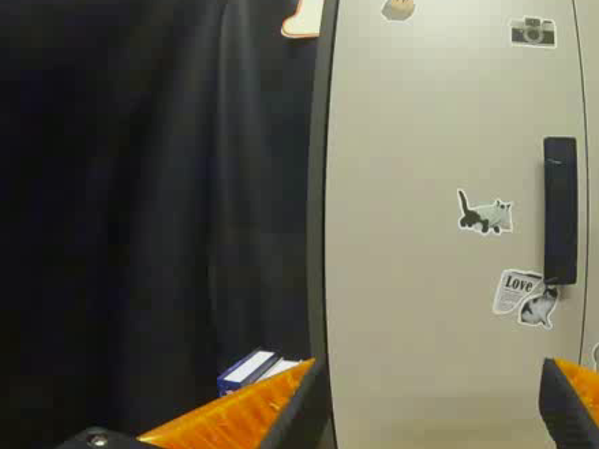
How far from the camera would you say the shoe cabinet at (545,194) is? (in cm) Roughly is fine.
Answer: 30
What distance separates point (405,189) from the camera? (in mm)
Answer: 370
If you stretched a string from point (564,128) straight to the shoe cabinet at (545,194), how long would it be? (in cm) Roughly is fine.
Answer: 8
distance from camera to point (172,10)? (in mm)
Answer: 701
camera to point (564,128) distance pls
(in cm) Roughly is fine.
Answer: 32
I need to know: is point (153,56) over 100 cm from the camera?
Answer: no
